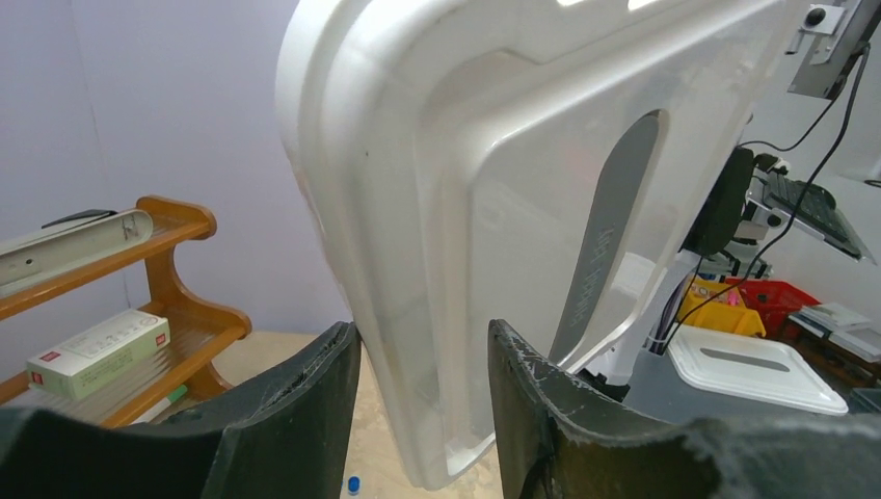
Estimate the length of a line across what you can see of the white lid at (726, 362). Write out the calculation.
Actual span ≈ 29.0 cm
Opposite edges: (669, 351), (825, 383)
Apparent span = √((825 - 669)² + (383 - 351)²) = 159 px
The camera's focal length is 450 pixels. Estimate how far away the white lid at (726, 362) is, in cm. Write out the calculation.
Depth = focal length × actual span / apparent span = 450 × 29.0 / 159 = 82.1 cm
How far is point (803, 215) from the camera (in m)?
0.69
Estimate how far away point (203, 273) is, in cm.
81.7
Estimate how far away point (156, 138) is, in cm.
71.2
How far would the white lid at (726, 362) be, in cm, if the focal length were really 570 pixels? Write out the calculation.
Depth = focal length × actual span / apparent span = 570 × 29.0 / 159 = 104.0 cm
